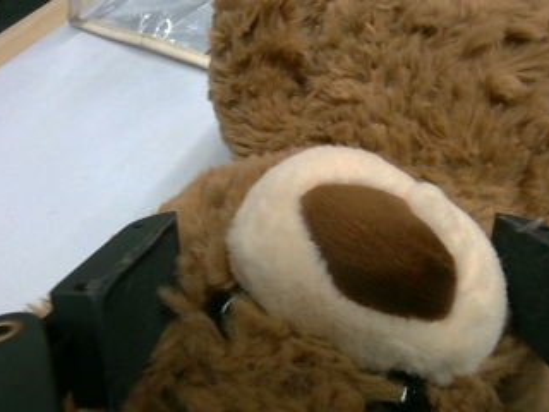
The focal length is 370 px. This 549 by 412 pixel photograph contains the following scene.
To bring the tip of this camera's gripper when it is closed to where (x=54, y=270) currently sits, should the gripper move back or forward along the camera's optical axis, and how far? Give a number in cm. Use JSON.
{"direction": "forward", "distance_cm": 10.4}

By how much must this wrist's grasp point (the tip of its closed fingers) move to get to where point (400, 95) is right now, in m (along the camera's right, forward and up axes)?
(0.031, 0.027, 0.050)

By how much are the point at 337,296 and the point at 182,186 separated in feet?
0.580

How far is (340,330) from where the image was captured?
0.079 meters

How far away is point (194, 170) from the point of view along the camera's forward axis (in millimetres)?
244

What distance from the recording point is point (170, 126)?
0.270 meters

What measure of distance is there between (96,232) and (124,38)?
19.5 centimetres

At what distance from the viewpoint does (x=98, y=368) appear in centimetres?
6.5

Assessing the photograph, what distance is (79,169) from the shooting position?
25.8 centimetres

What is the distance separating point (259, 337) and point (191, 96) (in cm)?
23.7

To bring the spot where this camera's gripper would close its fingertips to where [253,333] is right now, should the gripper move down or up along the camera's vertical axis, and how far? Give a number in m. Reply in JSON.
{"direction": "down", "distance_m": 0.021}

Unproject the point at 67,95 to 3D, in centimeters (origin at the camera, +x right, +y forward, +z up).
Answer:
(-16.2, 30.4, 8.7)

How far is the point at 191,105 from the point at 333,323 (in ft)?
0.773

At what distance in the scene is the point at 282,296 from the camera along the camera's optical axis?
0.083 metres

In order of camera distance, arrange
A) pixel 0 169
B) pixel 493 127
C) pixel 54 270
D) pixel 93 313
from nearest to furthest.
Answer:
pixel 93 313, pixel 493 127, pixel 54 270, pixel 0 169

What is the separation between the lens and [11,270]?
0.724 ft

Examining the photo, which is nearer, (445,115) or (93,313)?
(93,313)

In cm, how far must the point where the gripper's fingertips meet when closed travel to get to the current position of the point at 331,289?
3.5

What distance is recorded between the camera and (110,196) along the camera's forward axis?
0.242m

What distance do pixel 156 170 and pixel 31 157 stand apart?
9.6 cm

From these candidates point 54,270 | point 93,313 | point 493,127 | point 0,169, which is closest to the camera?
point 93,313

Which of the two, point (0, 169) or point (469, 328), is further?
point (0, 169)

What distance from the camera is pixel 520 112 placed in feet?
0.416

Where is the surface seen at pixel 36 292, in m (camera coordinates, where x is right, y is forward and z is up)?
(-0.129, 0.211, -0.047)

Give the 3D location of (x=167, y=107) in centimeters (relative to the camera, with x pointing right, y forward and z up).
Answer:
(-7.9, 28.2, 7.3)

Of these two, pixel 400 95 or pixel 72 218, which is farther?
pixel 72 218
